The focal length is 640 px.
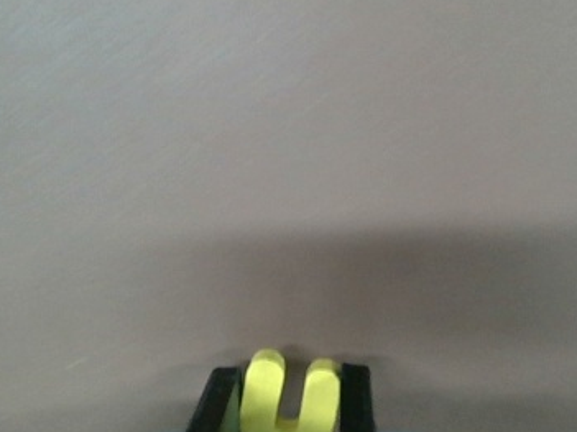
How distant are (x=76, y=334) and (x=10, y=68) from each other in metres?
0.07

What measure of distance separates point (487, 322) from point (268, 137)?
0.255ft

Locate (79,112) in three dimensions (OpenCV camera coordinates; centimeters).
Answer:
(-5.5, -2.8, 17.1)

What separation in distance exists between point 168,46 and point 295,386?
96 millimetres

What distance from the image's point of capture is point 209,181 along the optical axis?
0.17 metres

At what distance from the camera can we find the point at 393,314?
0.17 metres

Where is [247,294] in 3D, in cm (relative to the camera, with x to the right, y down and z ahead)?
(-1.1, 2.1, 17.4)

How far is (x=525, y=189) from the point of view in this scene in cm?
16.8

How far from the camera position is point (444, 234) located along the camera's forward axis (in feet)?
0.56

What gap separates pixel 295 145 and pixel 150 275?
52 mm

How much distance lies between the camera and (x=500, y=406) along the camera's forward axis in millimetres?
174

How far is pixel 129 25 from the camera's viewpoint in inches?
6.62

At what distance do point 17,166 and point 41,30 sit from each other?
3.7cm

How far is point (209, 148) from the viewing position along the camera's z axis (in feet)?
0.56

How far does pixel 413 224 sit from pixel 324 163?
0.095ft

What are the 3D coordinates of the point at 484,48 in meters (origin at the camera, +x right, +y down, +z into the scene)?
(0.053, -0.045, 0.165)

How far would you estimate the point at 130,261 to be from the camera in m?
0.17

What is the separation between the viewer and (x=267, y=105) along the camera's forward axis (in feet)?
0.55
